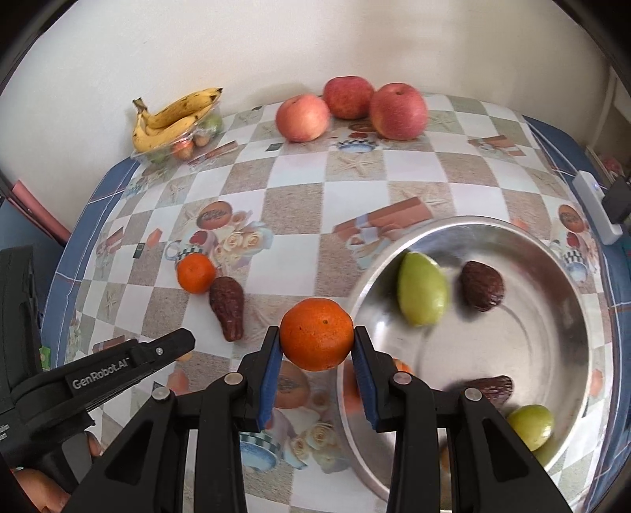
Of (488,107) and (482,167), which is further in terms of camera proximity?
(488,107)

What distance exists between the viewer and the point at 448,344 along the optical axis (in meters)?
0.159

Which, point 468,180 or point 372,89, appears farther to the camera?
point 372,89

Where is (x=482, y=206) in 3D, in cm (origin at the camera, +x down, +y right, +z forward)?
(-6.3, 16.6, 19.1)

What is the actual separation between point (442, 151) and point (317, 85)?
0.858ft

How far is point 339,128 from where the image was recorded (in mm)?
301

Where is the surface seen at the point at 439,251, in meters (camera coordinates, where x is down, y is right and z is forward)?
(-0.015, 0.100, 0.176)

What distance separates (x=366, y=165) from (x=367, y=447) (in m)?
0.261

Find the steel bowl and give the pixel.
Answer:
(560,272)

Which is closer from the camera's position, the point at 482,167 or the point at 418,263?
the point at 418,263

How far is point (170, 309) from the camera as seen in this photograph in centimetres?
22.4

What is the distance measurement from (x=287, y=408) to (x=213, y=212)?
0.742ft

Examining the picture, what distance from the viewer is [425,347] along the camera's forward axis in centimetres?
16.3

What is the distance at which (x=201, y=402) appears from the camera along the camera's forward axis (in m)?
0.068

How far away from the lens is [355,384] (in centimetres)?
14.7

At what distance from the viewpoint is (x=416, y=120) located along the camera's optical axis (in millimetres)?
225

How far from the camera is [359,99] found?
0.265 metres

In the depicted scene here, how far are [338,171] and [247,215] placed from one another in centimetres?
11.0
